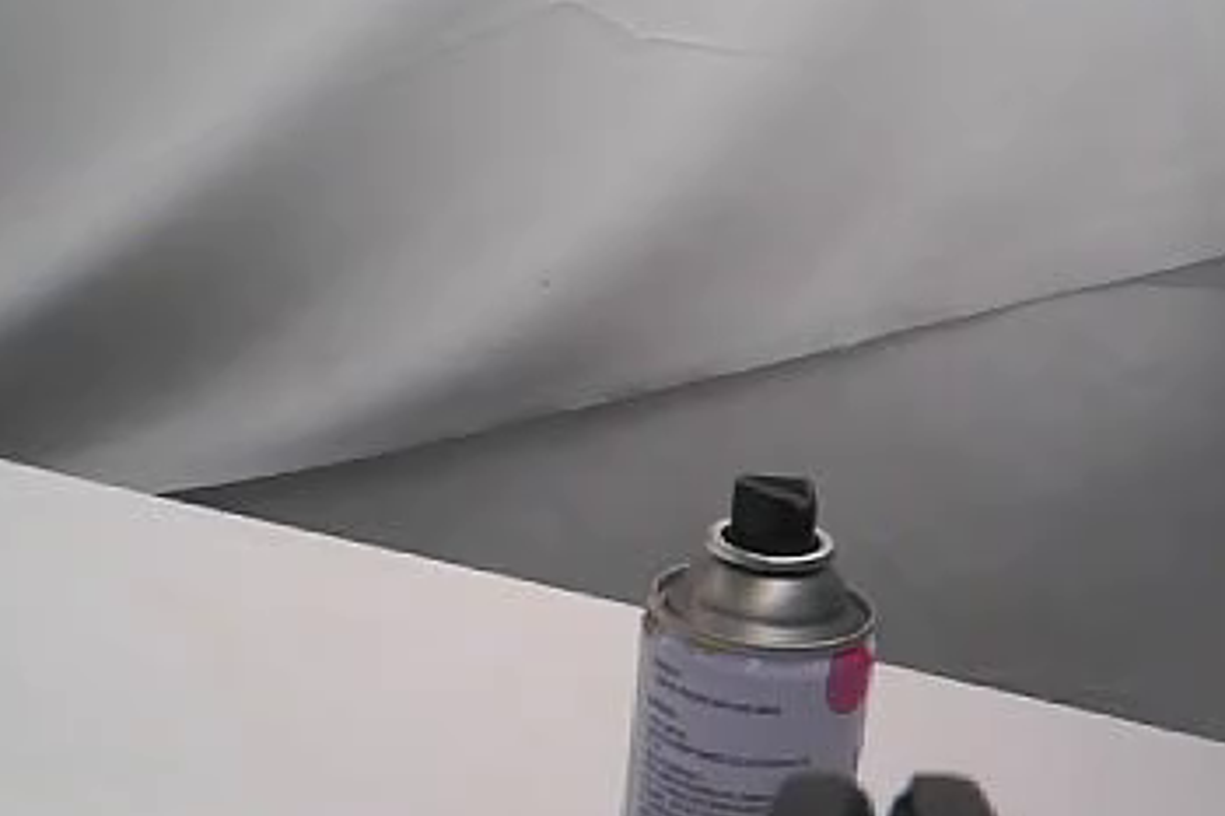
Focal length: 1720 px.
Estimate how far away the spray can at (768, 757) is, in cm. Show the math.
Actual span ≈ 5.7 cm
Edges: (631, 743), (854, 766)
Span in the image = √((854 − 631)² + (766 − 743)²) = 224 px
Distance from the camera = focal length × actual span ÷ span in the image = 1720 × 5.7 ÷ 224 = 43.8 cm
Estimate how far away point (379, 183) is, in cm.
98.9
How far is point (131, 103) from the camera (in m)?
0.994
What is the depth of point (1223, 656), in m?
1.029
